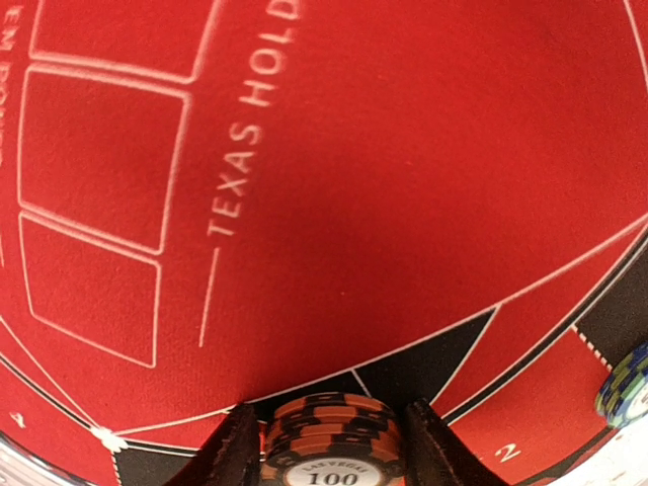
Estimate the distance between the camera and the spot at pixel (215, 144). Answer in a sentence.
In camera coordinates, the spot at pixel (215, 144) has a depth of 0.061 m.

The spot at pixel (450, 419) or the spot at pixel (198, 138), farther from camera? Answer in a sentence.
Of the spot at pixel (450, 419) and the spot at pixel (198, 138), the one with the larger depth is the spot at pixel (450, 419).

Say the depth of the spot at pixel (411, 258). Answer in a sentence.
The estimated depth of the spot at pixel (411, 258) from the camera is 0.071 m.

